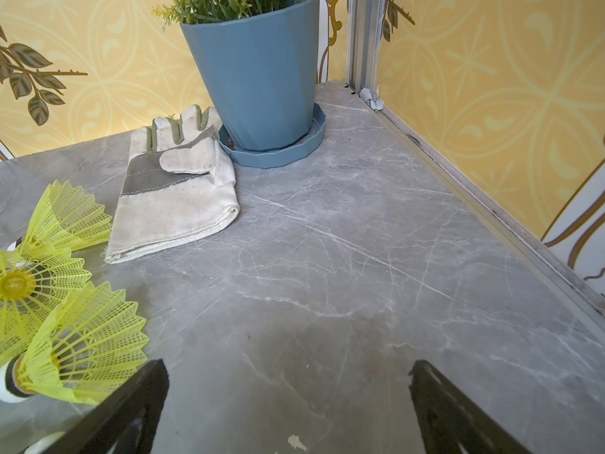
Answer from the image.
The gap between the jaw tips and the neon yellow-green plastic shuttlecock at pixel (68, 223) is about 23.4 cm.
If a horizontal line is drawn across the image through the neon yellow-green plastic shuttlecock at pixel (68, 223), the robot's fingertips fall below it.
